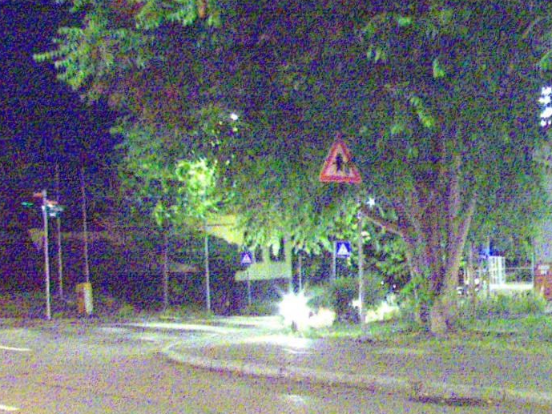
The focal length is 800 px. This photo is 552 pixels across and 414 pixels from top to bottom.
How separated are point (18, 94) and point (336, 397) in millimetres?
27683

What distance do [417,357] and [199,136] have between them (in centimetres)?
439

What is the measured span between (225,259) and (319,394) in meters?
31.2

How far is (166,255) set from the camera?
107ft

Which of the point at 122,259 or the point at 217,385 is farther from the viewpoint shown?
the point at 122,259

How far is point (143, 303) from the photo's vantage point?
39139 mm

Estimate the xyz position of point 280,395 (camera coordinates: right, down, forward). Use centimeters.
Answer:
(6, 208, 896)

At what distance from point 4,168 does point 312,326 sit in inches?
812

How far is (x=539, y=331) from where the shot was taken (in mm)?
13485

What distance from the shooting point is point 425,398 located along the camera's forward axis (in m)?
8.45

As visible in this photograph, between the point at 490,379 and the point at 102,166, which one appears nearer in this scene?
the point at 490,379

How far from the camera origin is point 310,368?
1022cm

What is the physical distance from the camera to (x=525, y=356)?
32.5 ft

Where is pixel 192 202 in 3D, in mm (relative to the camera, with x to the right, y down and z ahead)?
(-3229, -146, 32534)

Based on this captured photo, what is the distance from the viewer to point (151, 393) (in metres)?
9.43

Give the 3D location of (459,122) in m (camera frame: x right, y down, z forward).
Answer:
(2.44, -1.10, 10.49)

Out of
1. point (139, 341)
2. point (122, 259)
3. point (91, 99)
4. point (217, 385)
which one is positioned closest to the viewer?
point (217, 385)

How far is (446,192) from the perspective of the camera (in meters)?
12.9

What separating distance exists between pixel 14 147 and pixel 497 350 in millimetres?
28981

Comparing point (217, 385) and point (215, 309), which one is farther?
point (215, 309)

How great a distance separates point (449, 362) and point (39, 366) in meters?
6.47

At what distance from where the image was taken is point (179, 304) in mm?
38957

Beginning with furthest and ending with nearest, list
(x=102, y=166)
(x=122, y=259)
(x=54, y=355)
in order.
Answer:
(x=122, y=259), (x=102, y=166), (x=54, y=355)
